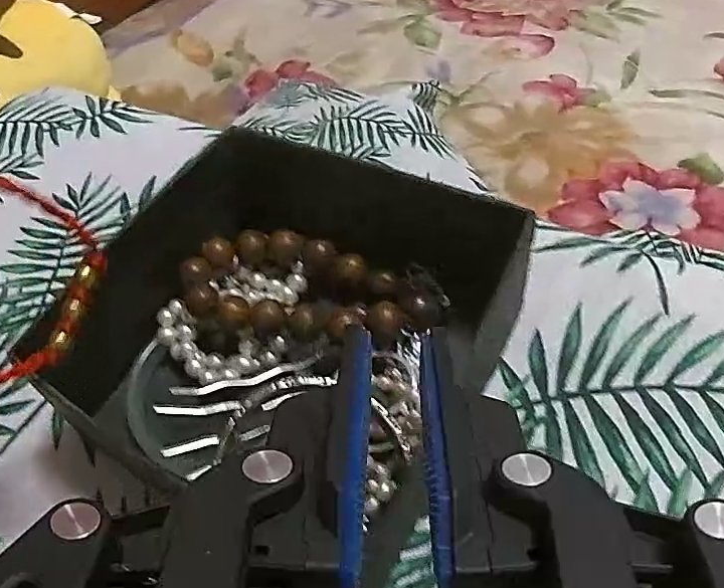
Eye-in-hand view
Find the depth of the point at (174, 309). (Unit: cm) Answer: 23
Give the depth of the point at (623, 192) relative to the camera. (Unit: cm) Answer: 65
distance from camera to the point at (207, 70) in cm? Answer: 85
